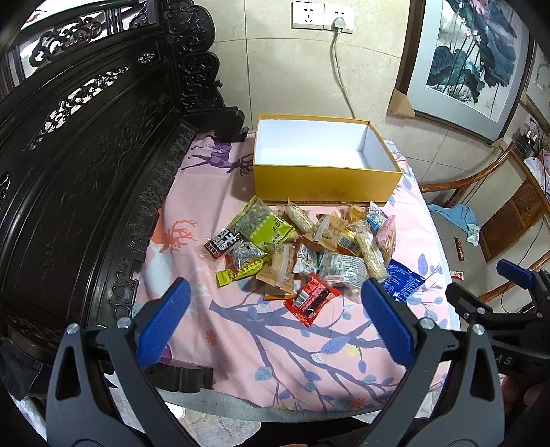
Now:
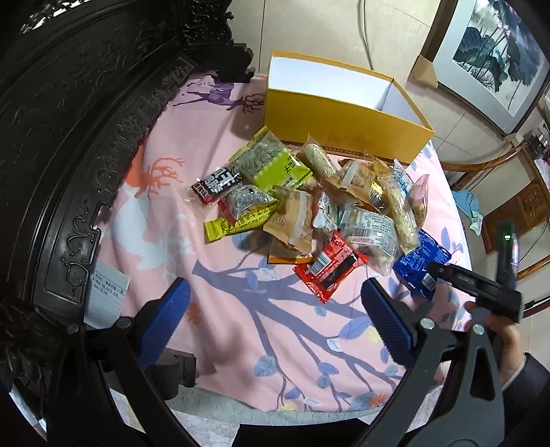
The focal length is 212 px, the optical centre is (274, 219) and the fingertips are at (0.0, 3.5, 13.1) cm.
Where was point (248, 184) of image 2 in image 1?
[246, 242]
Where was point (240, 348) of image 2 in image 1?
[244, 361]
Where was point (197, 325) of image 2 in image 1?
[214, 346]
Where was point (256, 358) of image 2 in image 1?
[256, 368]
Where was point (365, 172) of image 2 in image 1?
[335, 224]
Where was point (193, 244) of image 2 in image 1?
[208, 289]
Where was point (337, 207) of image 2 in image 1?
[317, 253]
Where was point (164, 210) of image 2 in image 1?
[185, 264]
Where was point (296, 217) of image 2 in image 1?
[280, 267]
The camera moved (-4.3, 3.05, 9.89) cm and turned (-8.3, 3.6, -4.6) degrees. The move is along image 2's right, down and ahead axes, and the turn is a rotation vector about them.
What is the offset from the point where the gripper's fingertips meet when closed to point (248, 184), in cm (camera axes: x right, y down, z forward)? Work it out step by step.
Same point in image 1: (246, 242)
Lens distortion: small
Without the rotation = (246, 242) rotated by (8.3, -3.6, 4.6) degrees = (232, 208)
Parallax in y = 208 - 184 = 24 px
Pixels from centre = 208 - 219 = -11 px
Depth = (focal length × move down - pixels from centre × move ahead) / parallax = (212 × 3.05 - (-11) × 9.89) / 24 = (646.6 - (-108.79)) / 24 = 755.39 / 24 = 31.5 cm
Right of the camera = (x - centre x) × depth / focal length = (248 - 274) × 31.5 / 212 = -3.9 cm
Down from the camera = (y - centre y) × depth / focal length = (184 - 219) × 31.5 / 212 = -5.2 cm
Offset = (right, down, depth) - fingertips = (-3.9, -5.2, 31.5) - (0.0, 3.5, 13.1) = (-3.9, -8.7, 18.4) cm
Between the fingers? no
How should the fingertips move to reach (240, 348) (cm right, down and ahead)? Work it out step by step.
Same point in image 1: (244, 361)
Lens distortion: too large to triangulate
Depth ≈ 21.5 cm
Right of the camera ≈ -4.1 cm
Down from the camera ≈ 15.4 cm
Offset = (right, down, depth) - fingertips = (-4.1, 15.4, 21.5) - (0.0, 3.5, 13.1) = (-4.1, 11.9, 8.4) cm
Between the fingers? no
